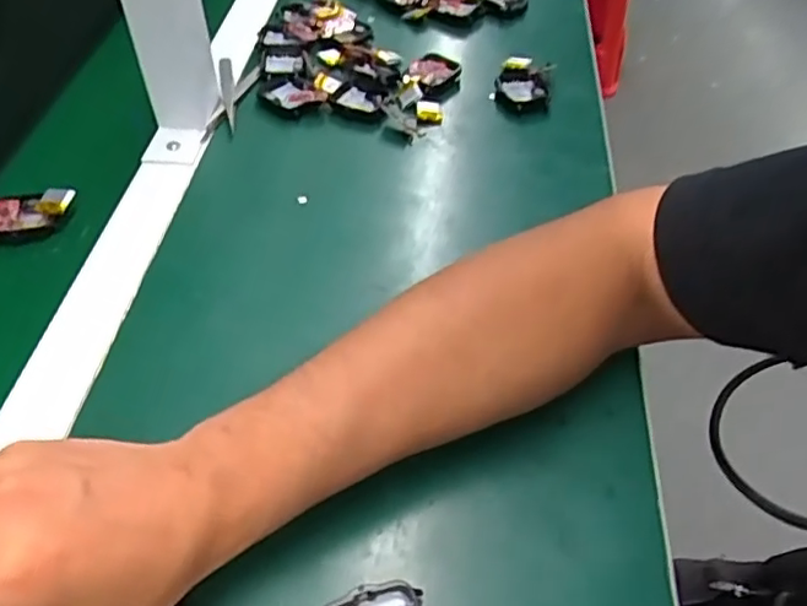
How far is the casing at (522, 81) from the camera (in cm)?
58.6
